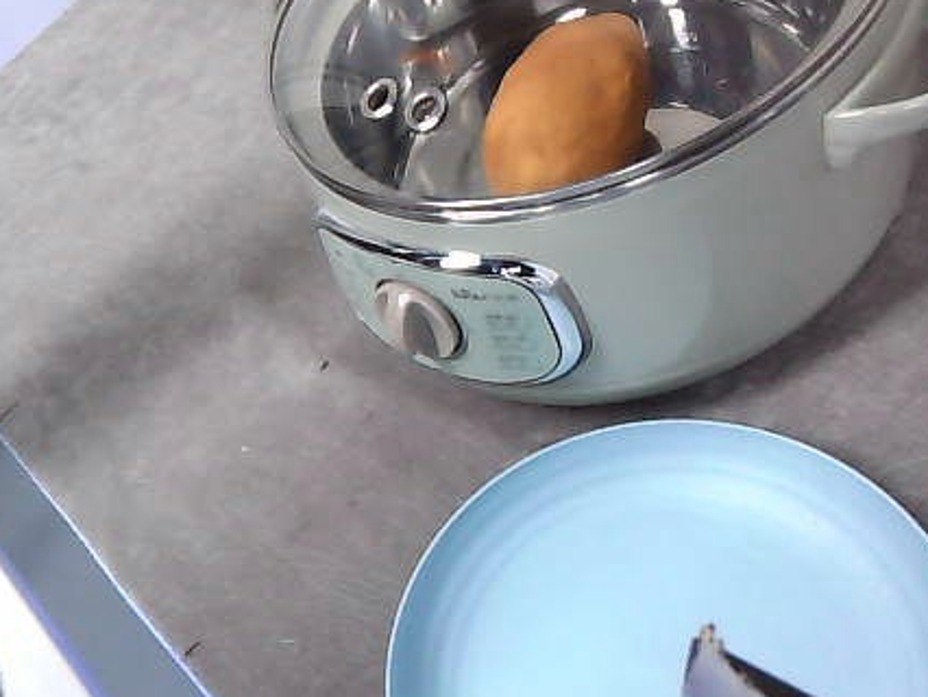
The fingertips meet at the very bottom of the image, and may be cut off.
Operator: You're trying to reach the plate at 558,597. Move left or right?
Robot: Right.
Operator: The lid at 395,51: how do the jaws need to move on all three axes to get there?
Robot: Right 2.3 centimeters, up 9.0 centimeters, forward 36.7 centimeters.
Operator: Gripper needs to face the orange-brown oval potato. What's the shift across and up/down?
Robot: Right 8.5 centimeters, up 6.1 centimeters.
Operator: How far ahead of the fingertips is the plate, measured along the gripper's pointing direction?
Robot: Around 23.1 centimeters.
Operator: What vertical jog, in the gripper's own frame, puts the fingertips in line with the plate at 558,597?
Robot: Down 11.5 centimeters.
